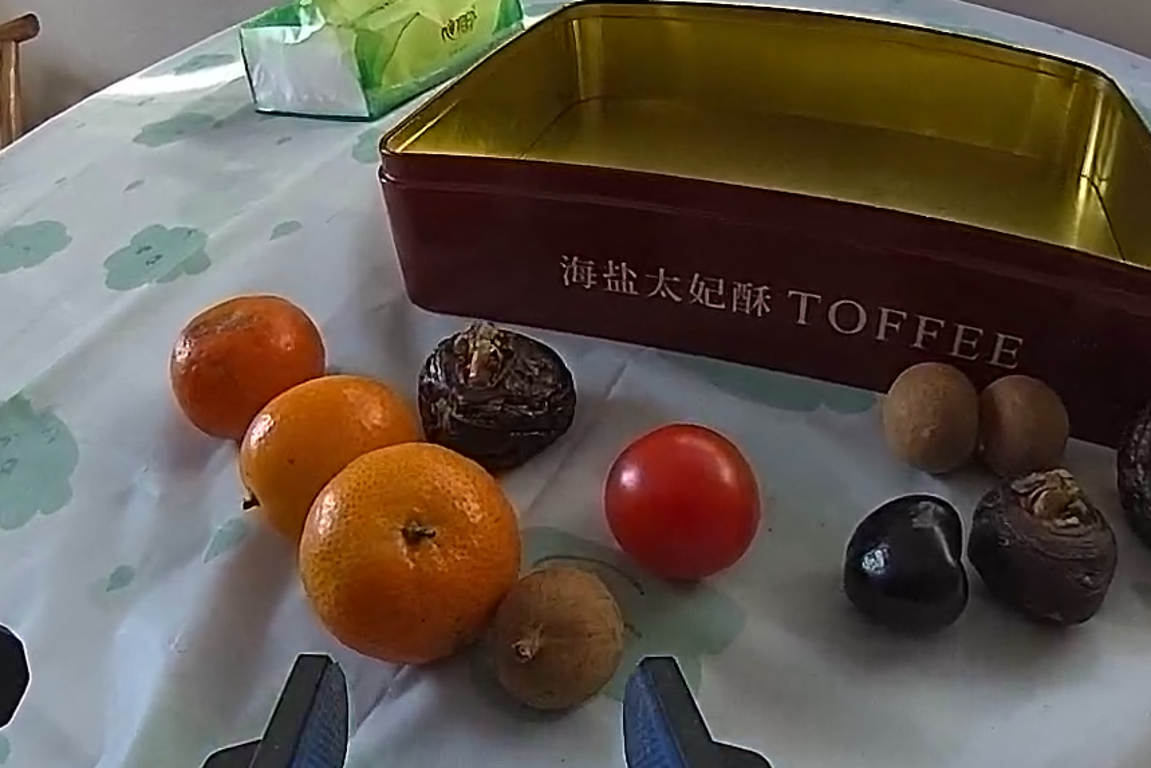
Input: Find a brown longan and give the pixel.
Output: <558, 635>
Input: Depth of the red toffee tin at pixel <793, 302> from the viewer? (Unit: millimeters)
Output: 191 millimetres
